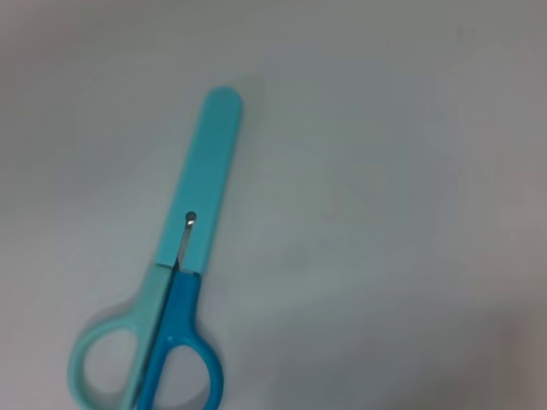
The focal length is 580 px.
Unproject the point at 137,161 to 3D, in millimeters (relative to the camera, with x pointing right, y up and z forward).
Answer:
(-50, 16, 217)

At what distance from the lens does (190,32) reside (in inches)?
8.93

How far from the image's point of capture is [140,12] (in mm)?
229

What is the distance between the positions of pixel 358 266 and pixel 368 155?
4.1 cm

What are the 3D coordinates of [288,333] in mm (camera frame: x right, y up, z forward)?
(5, -44, 203)

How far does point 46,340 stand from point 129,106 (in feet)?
0.293

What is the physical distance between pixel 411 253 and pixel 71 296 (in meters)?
0.121

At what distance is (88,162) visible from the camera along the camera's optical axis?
21.7cm

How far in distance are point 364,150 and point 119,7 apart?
110 mm

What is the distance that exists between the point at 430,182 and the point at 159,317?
0.352ft

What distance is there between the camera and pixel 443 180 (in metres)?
0.212

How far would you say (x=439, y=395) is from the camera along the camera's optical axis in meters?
0.197

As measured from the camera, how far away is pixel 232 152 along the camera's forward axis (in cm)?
21.5

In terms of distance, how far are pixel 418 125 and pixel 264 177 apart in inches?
2.35

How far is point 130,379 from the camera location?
19.8 centimetres

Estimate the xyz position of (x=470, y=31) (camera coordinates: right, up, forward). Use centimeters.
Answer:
(7.4, 6.5, 22.4)

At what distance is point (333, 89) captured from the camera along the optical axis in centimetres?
22.1

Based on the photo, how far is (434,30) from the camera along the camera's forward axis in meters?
0.224
